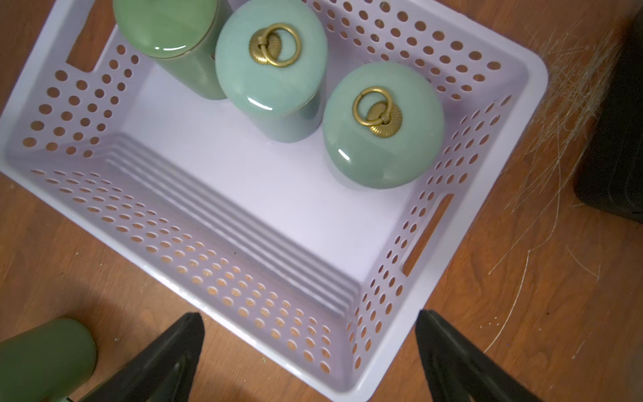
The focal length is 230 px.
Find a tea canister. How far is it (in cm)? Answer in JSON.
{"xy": [273, 44], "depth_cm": 14.1}
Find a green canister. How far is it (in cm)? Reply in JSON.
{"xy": [172, 29], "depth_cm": 15.5}
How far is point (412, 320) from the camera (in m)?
0.152
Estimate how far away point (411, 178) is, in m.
0.147
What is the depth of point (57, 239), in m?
0.259
